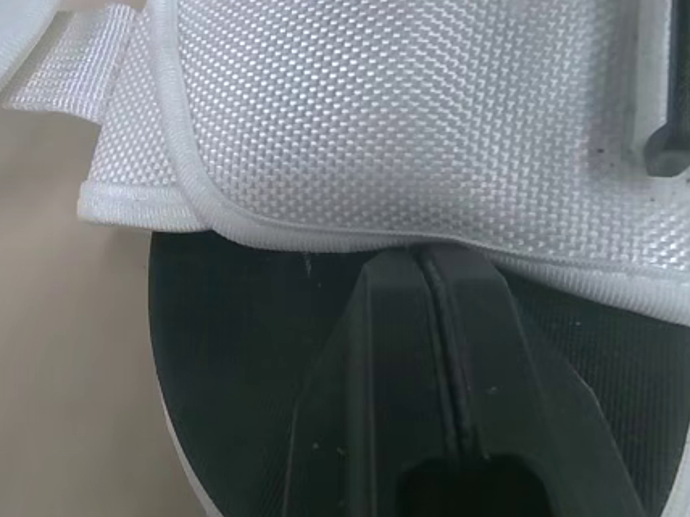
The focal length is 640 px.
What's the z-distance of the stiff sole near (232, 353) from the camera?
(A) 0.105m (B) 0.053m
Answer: A
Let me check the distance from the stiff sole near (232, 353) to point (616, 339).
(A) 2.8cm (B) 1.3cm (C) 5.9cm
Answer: C
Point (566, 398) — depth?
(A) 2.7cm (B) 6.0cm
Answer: B
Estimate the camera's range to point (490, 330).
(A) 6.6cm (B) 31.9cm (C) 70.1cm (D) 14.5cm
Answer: A
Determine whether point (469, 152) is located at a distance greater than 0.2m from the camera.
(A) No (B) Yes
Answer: A
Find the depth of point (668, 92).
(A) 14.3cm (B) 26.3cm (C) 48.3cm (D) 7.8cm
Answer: D
